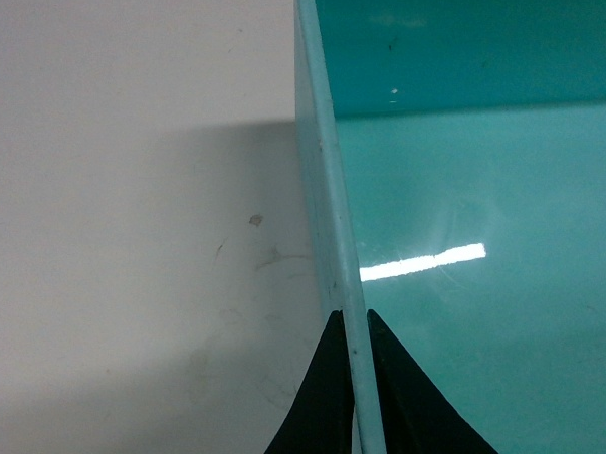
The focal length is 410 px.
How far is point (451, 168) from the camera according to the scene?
7.46 inches

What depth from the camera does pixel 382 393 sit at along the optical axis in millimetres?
75

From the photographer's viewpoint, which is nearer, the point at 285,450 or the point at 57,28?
the point at 285,450

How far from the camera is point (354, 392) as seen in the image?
74 mm

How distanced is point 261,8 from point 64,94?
0.341 ft

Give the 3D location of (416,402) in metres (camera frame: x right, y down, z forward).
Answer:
(0.019, 0.030, 0.068)

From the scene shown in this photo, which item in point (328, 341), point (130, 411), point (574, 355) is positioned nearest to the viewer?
point (328, 341)

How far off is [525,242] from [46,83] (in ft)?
0.743

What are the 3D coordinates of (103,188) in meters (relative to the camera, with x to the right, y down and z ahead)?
(-0.083, -0.016, 0.171)

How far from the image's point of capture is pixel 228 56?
200 mm

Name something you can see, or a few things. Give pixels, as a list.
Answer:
- blue box [489,240]

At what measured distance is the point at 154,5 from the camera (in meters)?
0.204

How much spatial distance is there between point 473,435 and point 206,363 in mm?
113

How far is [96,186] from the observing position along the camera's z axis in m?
0.171

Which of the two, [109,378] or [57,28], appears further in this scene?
[57,28]

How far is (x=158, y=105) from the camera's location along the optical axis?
0.187 m

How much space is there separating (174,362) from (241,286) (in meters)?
0.038

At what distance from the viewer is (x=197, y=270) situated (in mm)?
165
